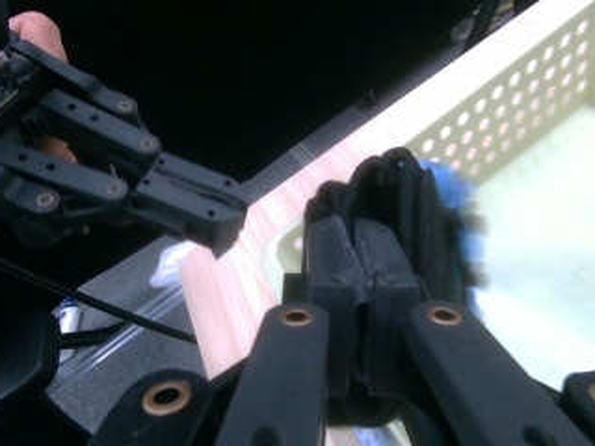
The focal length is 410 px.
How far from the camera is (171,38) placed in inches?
24.95

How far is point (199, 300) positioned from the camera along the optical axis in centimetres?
36.6

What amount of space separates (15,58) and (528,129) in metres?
0.318

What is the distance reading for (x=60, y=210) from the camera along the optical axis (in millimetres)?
144

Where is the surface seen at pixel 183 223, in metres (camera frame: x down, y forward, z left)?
(0.000, 0.165, 0.046)

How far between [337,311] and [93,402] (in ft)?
4.378

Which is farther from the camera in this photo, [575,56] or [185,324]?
[185,324]

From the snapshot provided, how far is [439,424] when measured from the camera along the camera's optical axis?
0.059 meters

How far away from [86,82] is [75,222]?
68 millimetres

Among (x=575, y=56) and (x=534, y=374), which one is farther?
(x=575, y=56)

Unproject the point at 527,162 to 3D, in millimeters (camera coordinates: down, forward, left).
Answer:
(-46, 300, -174)

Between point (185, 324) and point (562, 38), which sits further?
point (185, 324)

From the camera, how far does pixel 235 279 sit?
361 millimetres

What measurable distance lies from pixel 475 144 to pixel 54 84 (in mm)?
256

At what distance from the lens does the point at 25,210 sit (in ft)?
0.477

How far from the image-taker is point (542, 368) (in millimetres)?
218

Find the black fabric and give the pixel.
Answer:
(398, 197)

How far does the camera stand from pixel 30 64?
169 millimetres
